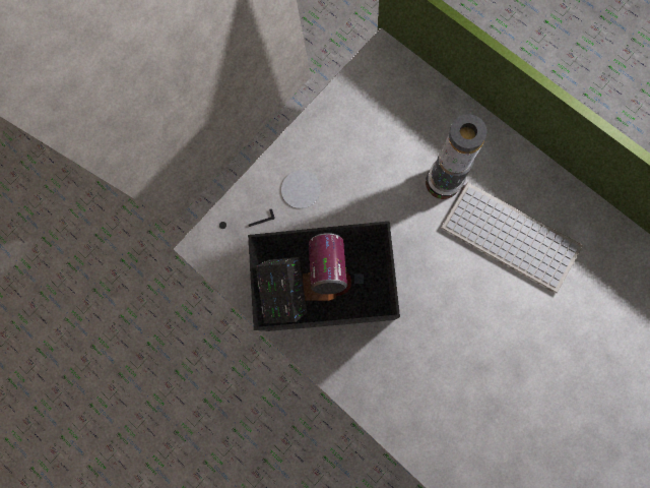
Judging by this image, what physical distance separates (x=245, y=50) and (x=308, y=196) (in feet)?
2.03

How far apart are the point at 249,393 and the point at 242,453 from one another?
210mm

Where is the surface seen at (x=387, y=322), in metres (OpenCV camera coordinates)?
(0.146, 0.184, 1.226)

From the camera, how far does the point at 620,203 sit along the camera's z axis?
3.973ft

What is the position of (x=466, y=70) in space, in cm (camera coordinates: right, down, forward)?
(33.2, -40.6, 123.1)

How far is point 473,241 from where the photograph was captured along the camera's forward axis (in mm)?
1231

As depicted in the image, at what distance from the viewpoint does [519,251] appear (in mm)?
1218

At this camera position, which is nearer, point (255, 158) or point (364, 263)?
point (364, 263)

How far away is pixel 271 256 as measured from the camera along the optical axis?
1270 millimetres

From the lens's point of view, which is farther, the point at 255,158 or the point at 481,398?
the point at 255,158

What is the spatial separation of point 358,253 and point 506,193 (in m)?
0.39

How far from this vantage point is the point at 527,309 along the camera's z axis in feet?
3.97

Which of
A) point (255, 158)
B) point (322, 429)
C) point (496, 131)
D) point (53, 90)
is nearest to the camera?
point (53, 90)

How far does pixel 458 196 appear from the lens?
49.93 inches

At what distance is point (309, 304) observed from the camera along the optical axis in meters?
1.24

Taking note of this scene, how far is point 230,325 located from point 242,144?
705 mm

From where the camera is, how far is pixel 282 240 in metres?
1.18
